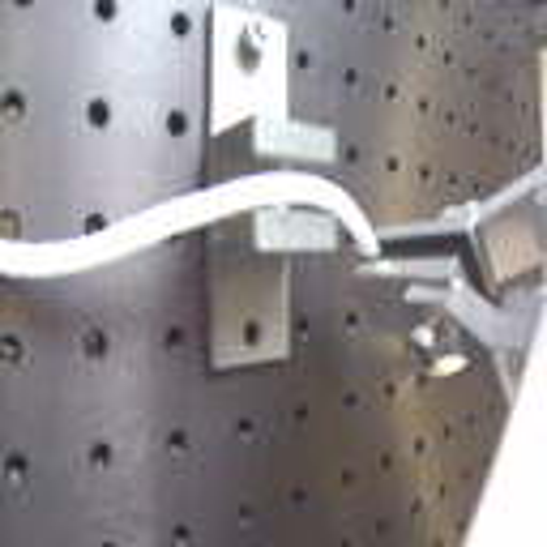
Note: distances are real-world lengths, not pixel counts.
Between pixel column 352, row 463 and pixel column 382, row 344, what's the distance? Roughly 0.040m.
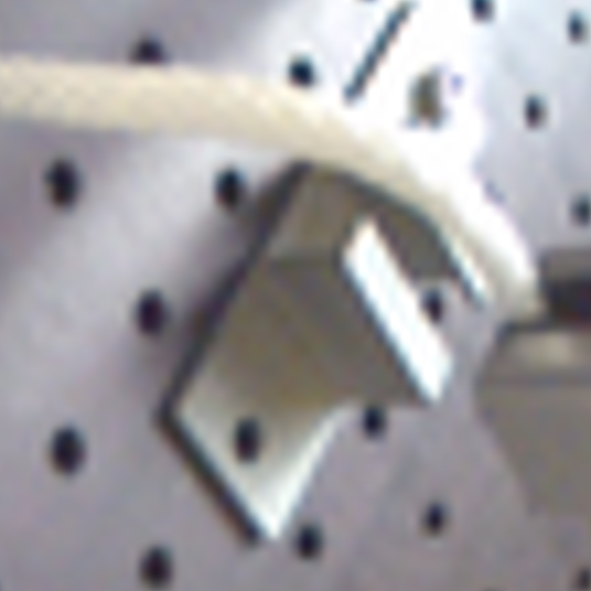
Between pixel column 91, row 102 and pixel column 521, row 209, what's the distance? Roughly 0.145m.
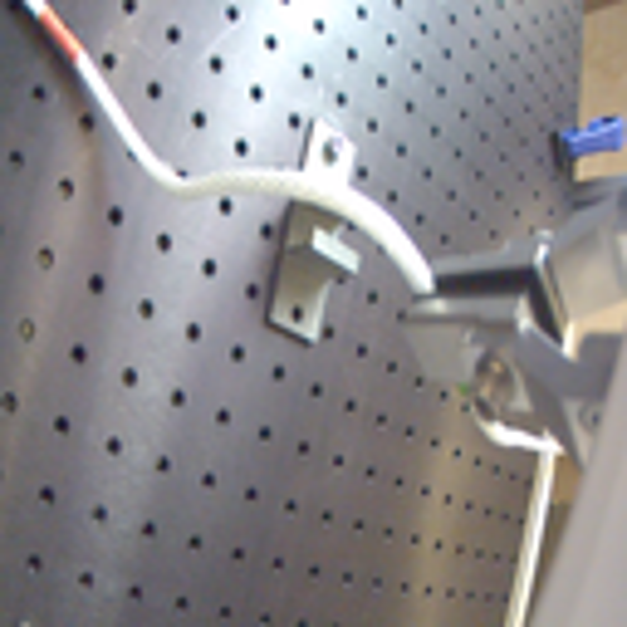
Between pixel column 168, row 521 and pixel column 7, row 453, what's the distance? Roughly 0.079m.
